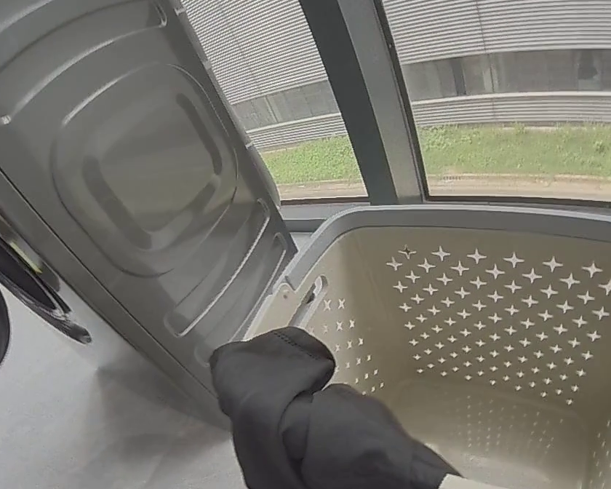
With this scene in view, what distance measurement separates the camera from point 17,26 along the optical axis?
33.3 cm

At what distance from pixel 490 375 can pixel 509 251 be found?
9.38 inches

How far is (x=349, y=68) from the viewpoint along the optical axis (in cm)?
62.0

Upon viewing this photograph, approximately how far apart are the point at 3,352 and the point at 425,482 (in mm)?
958

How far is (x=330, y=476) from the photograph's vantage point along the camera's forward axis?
0.774ft

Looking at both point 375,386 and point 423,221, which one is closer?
point 423,221

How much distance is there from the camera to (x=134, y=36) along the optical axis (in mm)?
462

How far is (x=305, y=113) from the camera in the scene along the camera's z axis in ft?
2.937

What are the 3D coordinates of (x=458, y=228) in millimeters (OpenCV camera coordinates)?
(157, -19, 378)

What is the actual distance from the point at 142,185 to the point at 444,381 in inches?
21.13

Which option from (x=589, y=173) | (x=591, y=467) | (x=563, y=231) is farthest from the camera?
(x=589, y=173)

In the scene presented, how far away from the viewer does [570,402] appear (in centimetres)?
42.7

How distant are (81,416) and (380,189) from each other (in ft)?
3.051

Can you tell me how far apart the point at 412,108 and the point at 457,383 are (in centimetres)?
54.6

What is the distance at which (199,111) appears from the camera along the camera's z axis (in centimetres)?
56.1

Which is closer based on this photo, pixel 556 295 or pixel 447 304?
pixel 556 295

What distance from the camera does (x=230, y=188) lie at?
619 mm

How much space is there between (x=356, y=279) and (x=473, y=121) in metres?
0.480

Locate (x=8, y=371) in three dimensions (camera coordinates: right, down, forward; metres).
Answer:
(-1.152, 0.449, 1.163)

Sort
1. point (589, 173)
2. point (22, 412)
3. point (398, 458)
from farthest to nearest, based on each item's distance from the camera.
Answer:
point (22, 412)
point (589, 173)
point (398, 458)

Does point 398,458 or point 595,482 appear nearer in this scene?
point 398,458

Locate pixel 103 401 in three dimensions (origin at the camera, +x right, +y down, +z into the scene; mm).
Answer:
(-528, 393, 850)

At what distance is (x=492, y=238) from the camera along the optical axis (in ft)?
1.189
